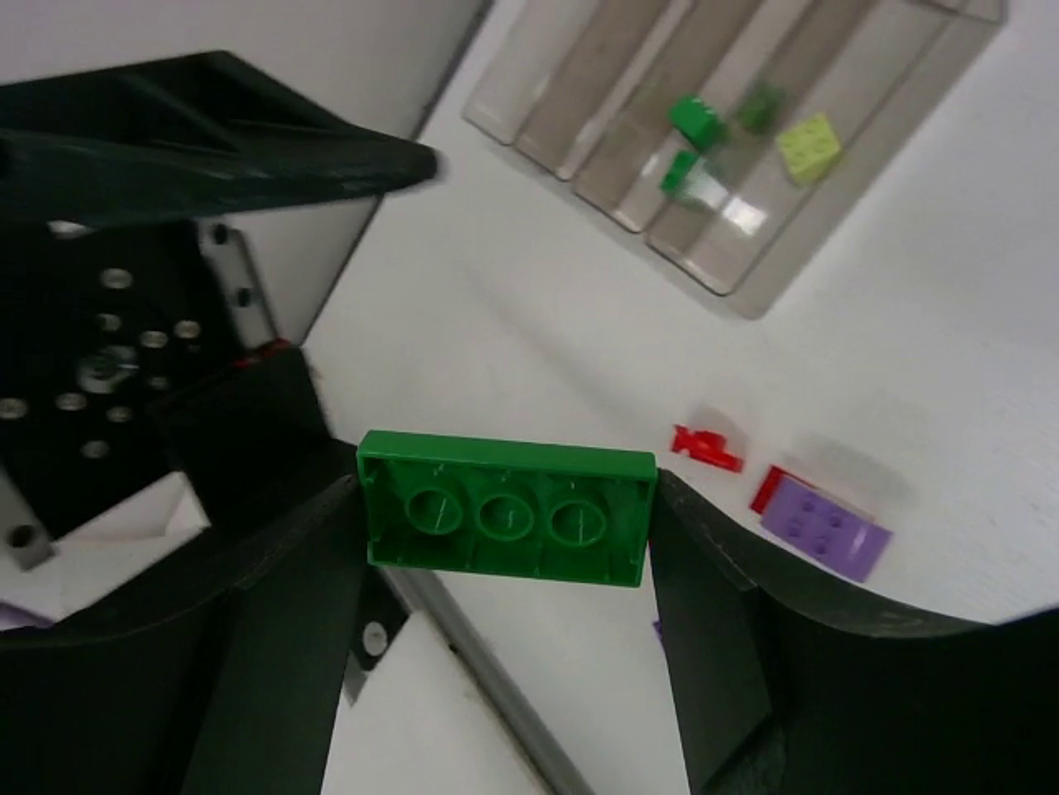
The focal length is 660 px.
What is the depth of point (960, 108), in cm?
38.7
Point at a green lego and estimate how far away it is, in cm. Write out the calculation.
Position in the image: (487, 505)
Endpoints: (365, 496), (649, 520)
Size in the image = sqrt((649 - 365)**2 + (520 - 496)**2) = 285 px
Actual size ~ 6.1 cm
Depth = focal length * actual size / size in the image = 660 * 6.1 / 285 = 14.1 cm
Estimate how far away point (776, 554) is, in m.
0.094
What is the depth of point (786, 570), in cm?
8.8
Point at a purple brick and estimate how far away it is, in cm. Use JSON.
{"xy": [800, 514], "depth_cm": 35.0}
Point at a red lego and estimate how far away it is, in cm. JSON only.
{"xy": [704, 446], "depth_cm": 42.2}
